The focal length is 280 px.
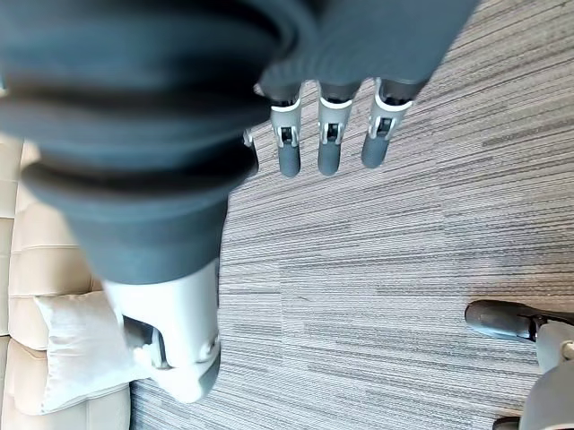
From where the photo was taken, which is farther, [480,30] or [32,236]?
[32,236]

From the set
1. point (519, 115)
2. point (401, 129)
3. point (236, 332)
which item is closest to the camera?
point (519, 115)

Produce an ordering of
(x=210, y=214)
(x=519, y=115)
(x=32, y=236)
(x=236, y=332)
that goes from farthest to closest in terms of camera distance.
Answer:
(x=32, y=236)
(x=236, y=332)
(x=519, y=115)
(x=210, y=214)

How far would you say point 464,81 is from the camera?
0.584 metres

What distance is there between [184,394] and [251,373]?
855mm

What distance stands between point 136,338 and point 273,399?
0.893 meters

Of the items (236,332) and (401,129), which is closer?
(401,129)

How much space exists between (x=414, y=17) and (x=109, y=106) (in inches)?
2.85

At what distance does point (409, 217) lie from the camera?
0.636 metres

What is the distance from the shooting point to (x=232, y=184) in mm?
66

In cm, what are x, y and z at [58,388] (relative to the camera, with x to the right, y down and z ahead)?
(-74.8, 55.3, 97.5)

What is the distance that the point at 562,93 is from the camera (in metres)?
0.489

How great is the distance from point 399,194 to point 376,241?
0.120 meters

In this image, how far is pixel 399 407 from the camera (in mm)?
631

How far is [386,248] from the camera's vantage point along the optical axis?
2.179 ft

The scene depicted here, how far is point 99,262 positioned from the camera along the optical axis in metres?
0.062

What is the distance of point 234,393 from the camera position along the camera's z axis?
0.930 meters

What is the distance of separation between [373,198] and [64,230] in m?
1.205

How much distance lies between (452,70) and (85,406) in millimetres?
1617

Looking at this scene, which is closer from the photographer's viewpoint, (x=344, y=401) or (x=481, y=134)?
(x=481, y=134)

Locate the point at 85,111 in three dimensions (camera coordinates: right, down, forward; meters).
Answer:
(-0.028, -0.018, 0.043)

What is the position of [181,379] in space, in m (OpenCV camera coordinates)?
(-0.039, 0.063, 0.119)

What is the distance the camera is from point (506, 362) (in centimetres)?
52.4
